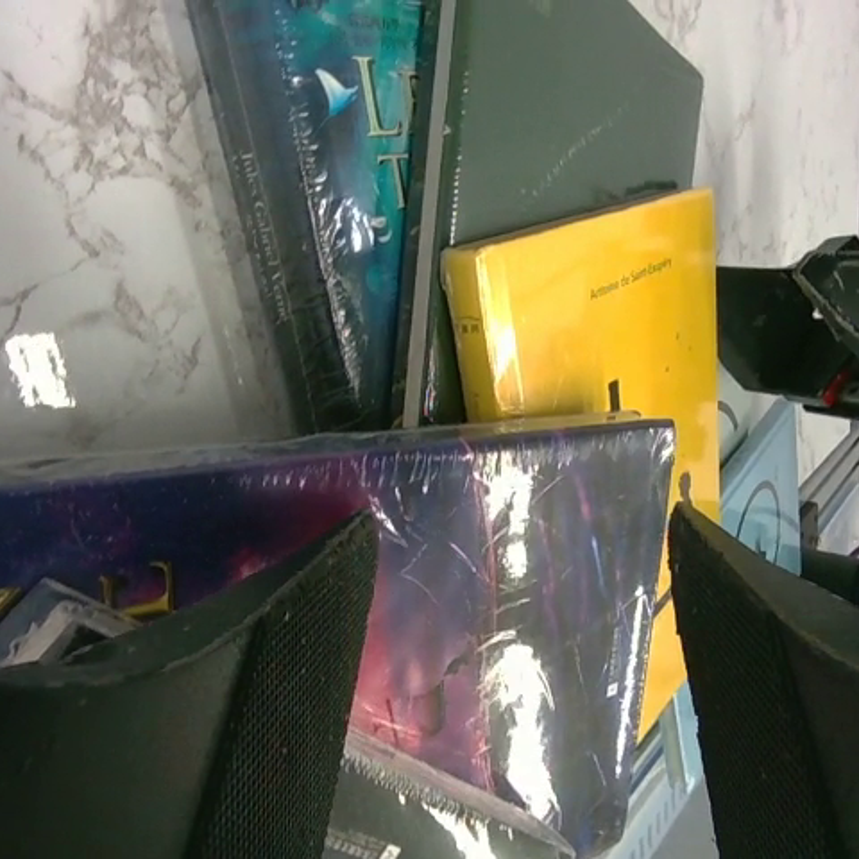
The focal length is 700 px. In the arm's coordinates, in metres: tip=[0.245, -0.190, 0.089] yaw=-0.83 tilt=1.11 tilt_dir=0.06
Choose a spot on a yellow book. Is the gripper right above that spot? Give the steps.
Yellow book: pixel (584, 314)
Where the gripper would land: (441, 506)
Offset right in the image: about 0.067 m
Offset up in the image: about 0.047 m
Image right, in the arm's axes = (cos(yaw), sin(yaw)) = (cos(-0.83), sin(-0.83)) = (0.675, -0.738)
Image up, in the arm's axes = (-sin(yaw), cos(yaw)) = (0.738, 0.675)
Move = offset right * image right + offset up * image up = 0.067 * (0.675, -0.738) + 0.047 * (0.738, 0.675) = (0.080, -0.018) m
Goal = tip + move = (0.245, -0.190) + (0.080, -0.018) = (0.325, -0.208) m
Distance to move = sqrt(0.080^2 + (-0.018)^2) = 0.082 m
Lined up (within 0.02 m)? 0.082 >= 0.02, so no
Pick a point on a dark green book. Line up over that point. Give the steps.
Dark green book: pixel (561, 108)
Where the gripper would land: (441, 506)
Offset right in the image: about 0.069 m
Offset up in the image: about 0.110 m
Image right, in the arm's axes = (cos(yaw), sin(yaw)) = (cos(-0.83), sin(-0.83)) = (0.675, -0.738)
Image up, in the arm's axes = (-sin(yaw), cos(yaw)) = (0.738, 0.675)
Move = offset right * image right + offset up * image up = 0.069 * (0.675, -0.738) + 0.110 * (0.738, 0.675) = (0.128, 0.023) m
Goal = tip + move = (0.245, -0.190) + (0.128, 0.023) = (0.373, -0.167) m
Distance to move = sqrt(0.128^2 + 0.023^2) = 0.130 m
Already lined up (within 0.02 m)? 0.130 >= 0.02, so no
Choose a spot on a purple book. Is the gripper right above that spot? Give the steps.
Purple book: pixel (521, 528)
Where the gripper would land: (441, 506)
Offset right in the image: about 0.025 m
Offset up in the image: about -0.009 m
Image right, in the arm's axes = (cos(yaw), sin(yaw)) = (cos(-0.83), sin(-0.83)) = (0.675, -0.738)
Image up, in the arm's axes = (-sin(yaw), cos(yaw)) = (0.738, 0.675)
Move = offset right * image right + offset up * image up = 0.025 * (0.675, -0.738) + (-0.009) * (0.738, 0.675) = (0.010, -0.025) m
Goal = tip + move = (0.245, -0.190) + (0.010, -0.025) = (0.255, -0.215) m
Distance to move = sqrt(0.010^2 + (-0.025)^2) = 0.027 m
Lined up (within 0.02 m)? 0.027 >= 0.02, so no
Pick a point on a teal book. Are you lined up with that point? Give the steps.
Teal book: pixel (310, 81)
Where the gripper would land: (441, 506)
Offset right in the image: about -0.009 m
Offset up in the image: about 0.099 m
Image right, in the arm's axes = (cos(yaw), sin(yaw)) = (cos(-0.83), sin(-0.83)) = (0.675, -0.738)
Image up, in the arm's axes = (-sin(yaw), cos(yaw)) = (0.738, 0.675)
Move = offset right * image right + offset up * image up = -0.009 * (0.675, -0.738) + 0.099 * (0.738, 0.675) = (0.067, 0.073) m
Goal = tip + move = (0.245, -0.190) + (0.067, 0.073) = (0.312, -0.117) m
Distance to move = sqrt(0.067^2 + 0.073^2) = 0.099 m
Lined up (within 0.02 m)? 0.099 >= 0.02, so no
